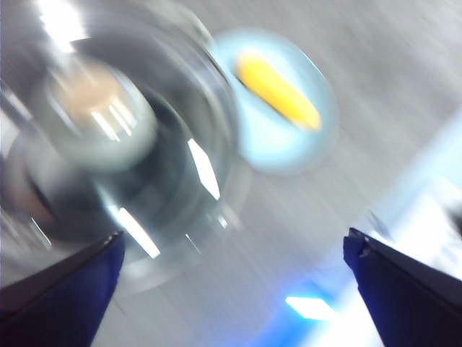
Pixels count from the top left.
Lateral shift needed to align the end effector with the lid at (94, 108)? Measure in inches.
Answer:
Left 4 inches
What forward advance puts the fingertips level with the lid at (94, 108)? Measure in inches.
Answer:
4 inches
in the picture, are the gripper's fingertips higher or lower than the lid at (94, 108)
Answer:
Lower
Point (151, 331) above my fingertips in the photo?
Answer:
No
